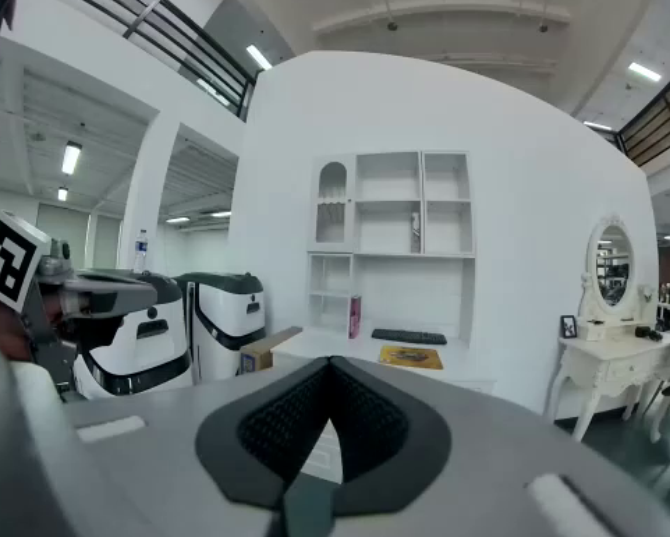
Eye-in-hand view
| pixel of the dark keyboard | x=408, y=338 |
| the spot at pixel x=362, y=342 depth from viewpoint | 1.16 m |
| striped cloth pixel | no striped cloth in this image |
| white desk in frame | yep |
